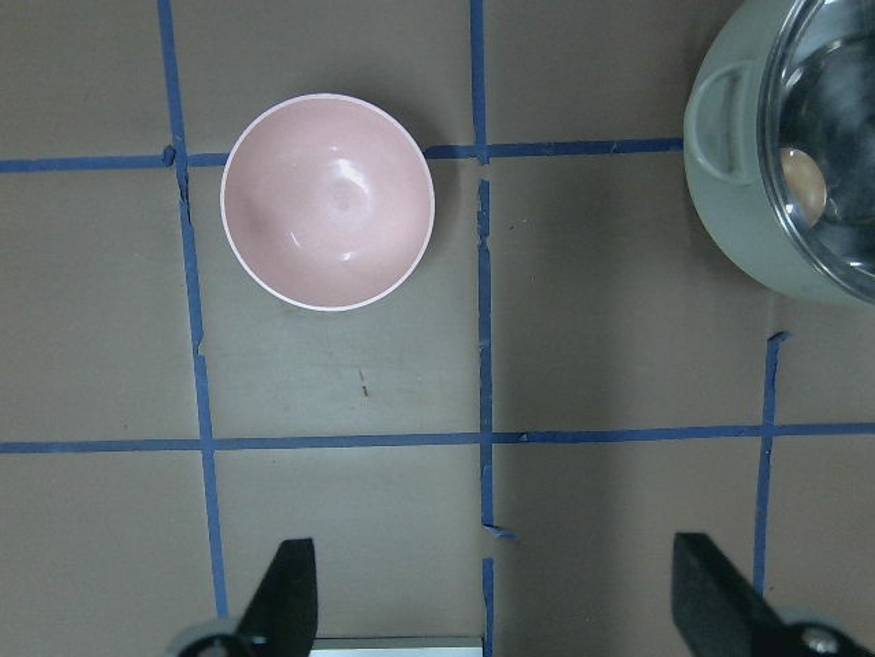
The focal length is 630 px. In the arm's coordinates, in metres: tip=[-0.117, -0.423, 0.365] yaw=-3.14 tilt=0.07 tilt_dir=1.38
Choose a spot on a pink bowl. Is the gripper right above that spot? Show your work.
Pink bowl: pixel (326, 181)
Going straight down, the gripper lands at: (462, 324)
Error right in the image ≈ -0.105 m
Error up in the image ≈ 0.116 m
Image right, in the arm's axes = (cos(yaw), sin(yaw)) = (cos(-3.14), sin(-3.14)) = (-1.000, -0.002)
Image up, in the arm's axes = (-sin(yaw), cos(yaw)) = (0.002, -1.000)
Move = error right × image right + error up × image up = -0.105 × (-1.000, -0.002) + 0.116 × (0.002, -1.000) = (0.105, -0.116) m
New position = tip + move = (-0.117, -0.423) + (0.105, -0.116) = (-0.012, -0.539) m
Length of the move = √(0.105² + (-0.116)²) = 0.156 m
Lined up (within 0.02 m)? 0.156 ≥ 0.02, so no
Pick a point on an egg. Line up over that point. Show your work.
Egg: pixel (803, 177)
Going straight down, the gripper lands at: (462, 324)
Error right in the image ≈ 0.224 m
Error up in the image ≈ 0.111 m
Image right, in the arm's axes = (cos(yaw), sin(yaw)) = (cos(-3.14), sin(-3.14)) = (-1.000, -0.002)
Image up, in the arm's axes = (-sin(yaw), cos(yaw)) = (0.002, -1.000)
Move = error right × image right + error up × image up = 0.224 × (-1.000, -0.002) + 0.111 × (0.002, -1.000) = (-0.224, -0.111) m
New position = tip + move = (-0.117, -0.423) + (-0.224, -0.111) = (-0.341, -0.534) m
Length of the move = √((-0.224)² + (-0.111)²) = 0.250 m
Already lined up (within 0.02 m)? 0.250 ≥ 0.02, so no
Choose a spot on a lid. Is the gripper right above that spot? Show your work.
Lid: pixel (818, 82)
Going straight down, the gripper lands at: (462, 324)
Error right in the image ≈ 0.251 m
Error up in the image ≈ 0.178 m
Image right, in the arm's axes = (cos(yaw), sin(yaw)) = (cos(-3.14), sin(-3.14)) = (-1.000, -0.002)
Image up, in the arm's axes = (-sin(yaw), cos(yaw)) = (0.002, -1.000)
Move = error right × image right + error up × image up = 0.251 × (-1.000, -0.002) + 0.178 × (0.002, -1.000) = (-0.251, -0.179) m
New position = tip + move = (-0.117, -0.423) + (-0.251, -0.179) = (-0.368, -0.602) m
Length of the move = √((-0.251)² + (-0.179)²) = 0.308 m
Lined up (within 0.02 m)? 0.308 ≥ 0.02, so no
